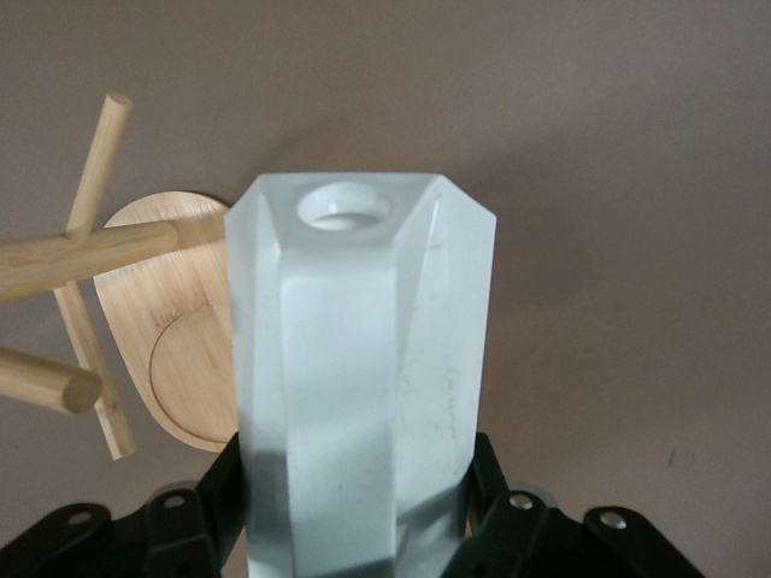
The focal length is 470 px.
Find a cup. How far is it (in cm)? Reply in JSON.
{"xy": [363, 375], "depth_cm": 9.1}
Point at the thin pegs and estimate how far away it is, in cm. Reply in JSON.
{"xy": [72, 258], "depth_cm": 21.8}
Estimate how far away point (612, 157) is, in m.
0.385
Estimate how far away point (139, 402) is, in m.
0.388
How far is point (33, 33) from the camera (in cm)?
32.7
